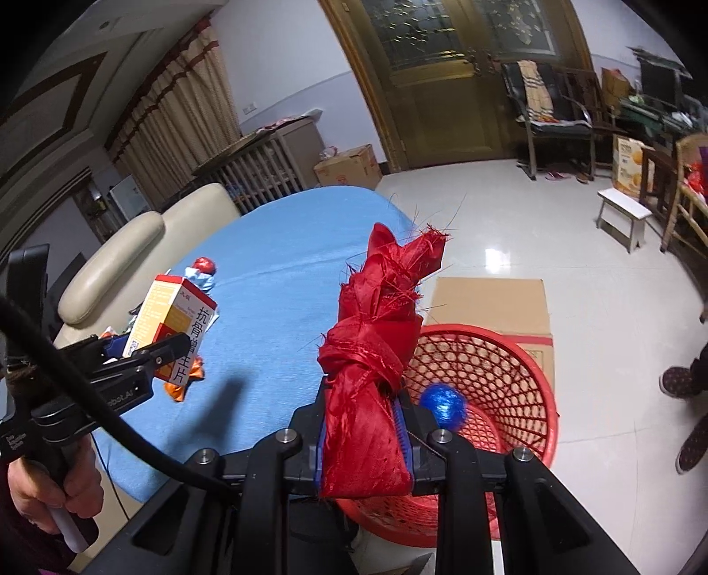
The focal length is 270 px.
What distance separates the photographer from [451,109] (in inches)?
69.89

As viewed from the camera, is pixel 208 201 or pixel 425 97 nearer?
pixel 208 201

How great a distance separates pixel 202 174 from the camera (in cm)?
205.1

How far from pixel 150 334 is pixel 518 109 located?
2551 mm

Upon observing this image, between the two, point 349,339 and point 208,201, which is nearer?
point 349,339

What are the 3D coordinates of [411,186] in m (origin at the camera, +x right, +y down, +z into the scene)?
(0.440, -1.023, 2.026)

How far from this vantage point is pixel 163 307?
0.174 metres

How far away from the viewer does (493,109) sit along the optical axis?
5.364ft

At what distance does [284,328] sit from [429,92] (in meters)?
2.451

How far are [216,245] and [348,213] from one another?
0.446 meters

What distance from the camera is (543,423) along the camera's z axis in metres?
0.202

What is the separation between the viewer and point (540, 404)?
21.4 centimetres

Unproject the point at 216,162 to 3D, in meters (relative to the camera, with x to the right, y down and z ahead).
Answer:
(-1.248, -1.316, 1.908)

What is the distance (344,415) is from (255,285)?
1.287ft

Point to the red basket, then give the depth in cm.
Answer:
(500,376), 28.3 cm

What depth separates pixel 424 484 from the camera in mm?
62

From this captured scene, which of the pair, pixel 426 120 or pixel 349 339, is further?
pixel 426 120

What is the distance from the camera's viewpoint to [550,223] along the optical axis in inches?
45.98
